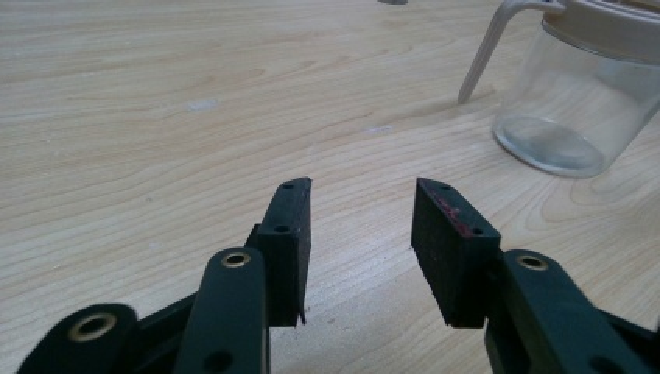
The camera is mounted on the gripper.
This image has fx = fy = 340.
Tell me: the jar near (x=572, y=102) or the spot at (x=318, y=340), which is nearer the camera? the spot at (x=318, y=340)
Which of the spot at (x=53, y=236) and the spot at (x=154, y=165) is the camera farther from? the spot at (x=154, y=165)
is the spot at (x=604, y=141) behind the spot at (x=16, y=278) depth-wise yes
